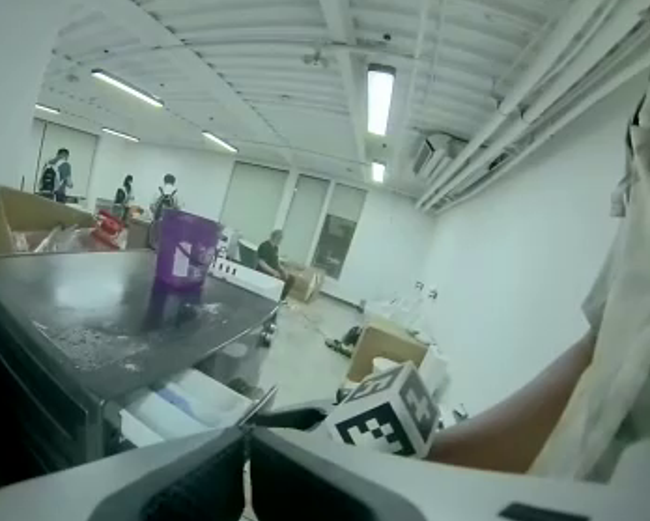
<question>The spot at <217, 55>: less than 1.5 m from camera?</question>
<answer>Nope.</answer>
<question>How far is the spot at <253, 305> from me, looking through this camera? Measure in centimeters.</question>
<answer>Roughly 69.4 cm from the viewpoint.</answer>
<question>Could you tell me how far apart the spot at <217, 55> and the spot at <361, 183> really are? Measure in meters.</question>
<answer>It's about 3.510 m.</answer>
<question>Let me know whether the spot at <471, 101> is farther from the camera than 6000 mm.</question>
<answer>Nope.</answer>
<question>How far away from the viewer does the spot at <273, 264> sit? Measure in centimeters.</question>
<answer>467.9 cm, roughly.</answer>
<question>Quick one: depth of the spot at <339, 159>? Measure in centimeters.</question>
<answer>Depth: 517.3 cm.</answer>
